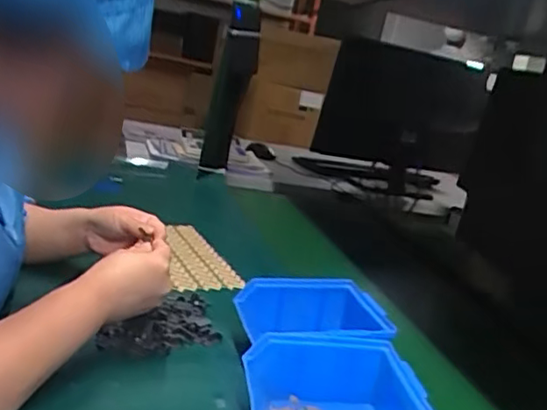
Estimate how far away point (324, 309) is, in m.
0.565
